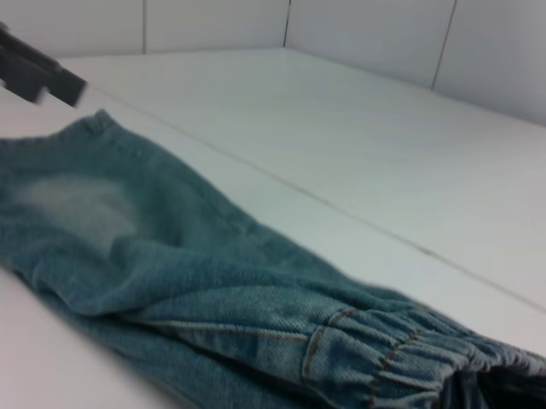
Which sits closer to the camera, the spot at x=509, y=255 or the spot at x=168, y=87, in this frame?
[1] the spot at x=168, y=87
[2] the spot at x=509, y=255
2

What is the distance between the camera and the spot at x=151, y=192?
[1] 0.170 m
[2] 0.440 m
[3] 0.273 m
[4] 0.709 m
2

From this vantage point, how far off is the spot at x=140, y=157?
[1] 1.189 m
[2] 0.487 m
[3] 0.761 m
2

